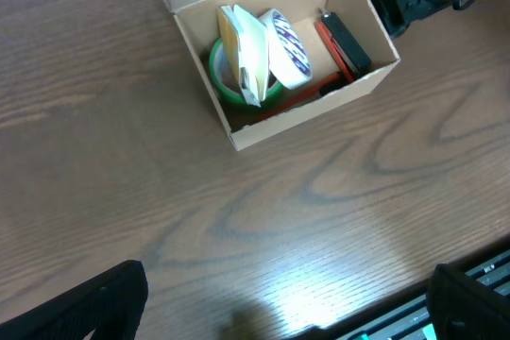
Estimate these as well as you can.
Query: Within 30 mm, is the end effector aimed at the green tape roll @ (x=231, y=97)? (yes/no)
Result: No
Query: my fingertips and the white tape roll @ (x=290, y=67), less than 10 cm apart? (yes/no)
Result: No
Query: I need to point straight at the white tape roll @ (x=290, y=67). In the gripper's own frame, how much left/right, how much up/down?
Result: Go 0.01 m right and 0.03 m up.
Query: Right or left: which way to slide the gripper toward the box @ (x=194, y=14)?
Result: The answer is left.
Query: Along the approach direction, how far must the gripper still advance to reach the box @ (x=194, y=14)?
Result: 0.28 m.
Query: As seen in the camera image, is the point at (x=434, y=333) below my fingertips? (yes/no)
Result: Yes.
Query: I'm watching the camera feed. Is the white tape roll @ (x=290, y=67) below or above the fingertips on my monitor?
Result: In the 2D image, the white tape roll @ (x=290, y=67) is above the fingertips.
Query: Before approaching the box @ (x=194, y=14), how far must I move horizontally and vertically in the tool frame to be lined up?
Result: Move the gripper 0.09 m left and 0.08 m up.
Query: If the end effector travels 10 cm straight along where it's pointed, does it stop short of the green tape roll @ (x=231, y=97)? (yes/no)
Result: Yes
